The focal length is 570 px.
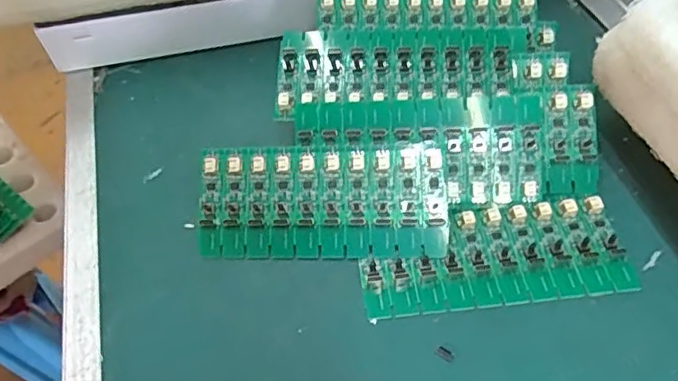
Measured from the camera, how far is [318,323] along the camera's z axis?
29.2cm

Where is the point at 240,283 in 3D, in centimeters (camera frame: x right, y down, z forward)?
(-5.4, 5.1, 31.2)

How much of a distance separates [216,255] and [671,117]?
0.242m

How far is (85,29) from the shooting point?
15.67 inches

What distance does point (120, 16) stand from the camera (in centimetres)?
39.4

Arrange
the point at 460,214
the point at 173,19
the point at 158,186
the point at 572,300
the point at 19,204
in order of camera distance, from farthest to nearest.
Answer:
the point at 19,204 > the point at 173,19 > the point at 158,186 > the point at 460,214 > the point at 572,300

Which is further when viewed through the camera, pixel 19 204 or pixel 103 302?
pixel 19 204

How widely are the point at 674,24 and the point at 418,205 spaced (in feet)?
0.475

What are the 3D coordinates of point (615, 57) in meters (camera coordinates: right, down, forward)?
(0.150, -0.072, 0.317)

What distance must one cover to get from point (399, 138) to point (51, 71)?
1240 millimetres

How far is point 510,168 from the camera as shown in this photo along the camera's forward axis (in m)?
0.328

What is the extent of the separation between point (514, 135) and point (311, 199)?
0.393 ft

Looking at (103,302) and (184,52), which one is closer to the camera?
(103,302)

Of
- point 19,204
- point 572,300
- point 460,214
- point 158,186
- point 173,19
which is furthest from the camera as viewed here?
point 19,204

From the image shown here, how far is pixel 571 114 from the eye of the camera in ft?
1.104

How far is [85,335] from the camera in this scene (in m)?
0.293

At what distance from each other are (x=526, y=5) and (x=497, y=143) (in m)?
0.103

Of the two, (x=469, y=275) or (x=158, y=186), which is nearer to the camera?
(x=469, y=275)

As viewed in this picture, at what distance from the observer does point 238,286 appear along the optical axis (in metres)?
0.311

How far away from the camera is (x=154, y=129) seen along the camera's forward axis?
385 mm

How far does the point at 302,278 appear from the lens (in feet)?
1.020

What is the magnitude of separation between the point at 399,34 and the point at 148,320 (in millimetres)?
225

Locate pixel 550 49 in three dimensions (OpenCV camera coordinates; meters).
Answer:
(0.132, -0.087, 0.362)
